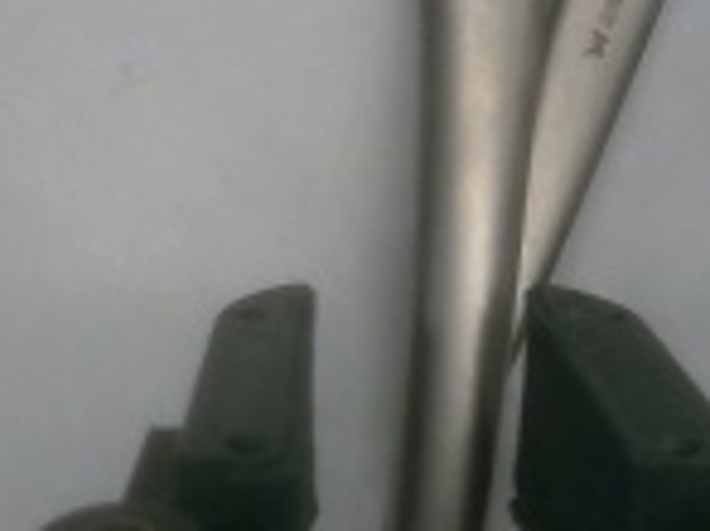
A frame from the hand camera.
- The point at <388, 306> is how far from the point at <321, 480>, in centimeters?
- Roughly 2.2 cm.
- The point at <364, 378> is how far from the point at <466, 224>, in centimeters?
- Roughly 2.2 cm.
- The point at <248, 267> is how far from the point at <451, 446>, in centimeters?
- Roughly 3.2 cm.
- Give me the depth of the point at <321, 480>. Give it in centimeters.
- The camera is 12.5 cm from the point at <321, 480>.
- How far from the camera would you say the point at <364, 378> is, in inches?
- Its depth is about 5.0 in.
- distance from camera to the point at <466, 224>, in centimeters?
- It's roughly 12.4 cm from the lens.
